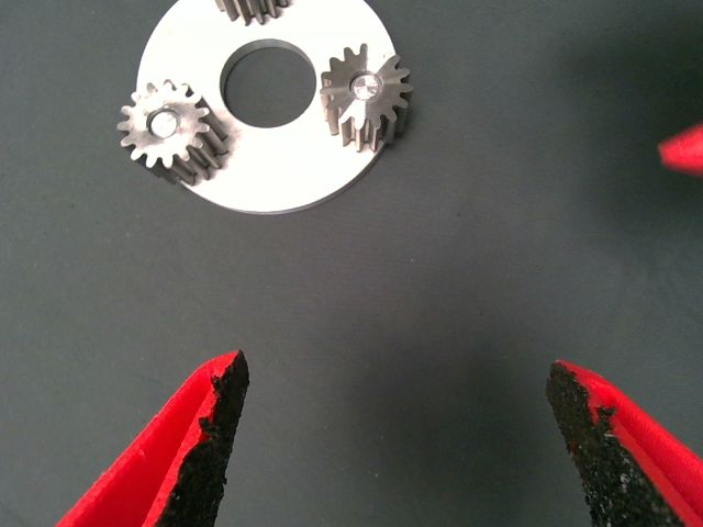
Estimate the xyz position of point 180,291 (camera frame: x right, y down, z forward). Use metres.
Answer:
(-0.088, 0.012, 0.210)

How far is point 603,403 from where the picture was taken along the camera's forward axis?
0.262 ft

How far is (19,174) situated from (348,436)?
0.704ft

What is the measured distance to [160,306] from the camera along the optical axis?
209 mm

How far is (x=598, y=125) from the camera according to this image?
0.223m

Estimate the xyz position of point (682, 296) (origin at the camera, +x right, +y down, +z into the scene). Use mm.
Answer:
(163, 15, 212)

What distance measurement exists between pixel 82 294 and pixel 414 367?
167 millimetres

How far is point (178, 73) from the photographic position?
0.218 m

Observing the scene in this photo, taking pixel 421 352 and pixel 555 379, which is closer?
pixel 555 379

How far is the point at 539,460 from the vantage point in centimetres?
20.1

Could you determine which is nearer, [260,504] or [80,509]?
[80,509]

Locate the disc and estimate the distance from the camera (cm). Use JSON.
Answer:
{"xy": [276, 175], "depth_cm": 21.2}

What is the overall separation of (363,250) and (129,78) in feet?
0.511

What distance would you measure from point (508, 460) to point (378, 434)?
0.206ft

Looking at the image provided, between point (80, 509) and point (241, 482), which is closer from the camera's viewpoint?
point (80, 509)

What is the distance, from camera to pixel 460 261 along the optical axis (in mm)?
213

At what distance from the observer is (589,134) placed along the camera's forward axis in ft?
0.730

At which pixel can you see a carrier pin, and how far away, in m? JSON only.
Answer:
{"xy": [163, 123], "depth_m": 0.190}

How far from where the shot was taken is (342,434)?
202mm
